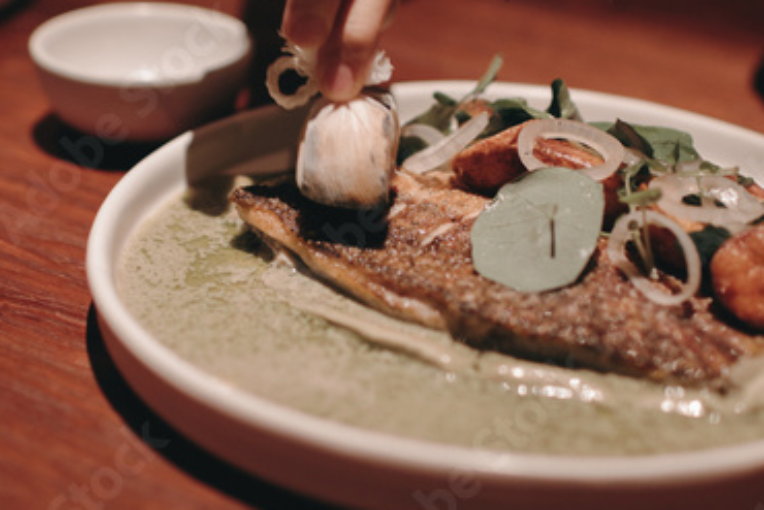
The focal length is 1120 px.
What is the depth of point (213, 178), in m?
0.400
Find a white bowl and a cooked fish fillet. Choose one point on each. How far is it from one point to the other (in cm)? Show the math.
White bowl: pixel (141, 67), depth ≈ 48.0 cm
Cooked fish fillet: pixel (488, 308), depth ≈ 32.3 cm
Offset across the image ≈ 16.4 cm
Depth offset = 48.0 - 32.3 = 15.7 cm
Total distance = √(offset across the image² + depth offset²) = √(16.4² + 15.7²) = 22.7 cm
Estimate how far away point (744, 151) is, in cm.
40.4
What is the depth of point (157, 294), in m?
0.335
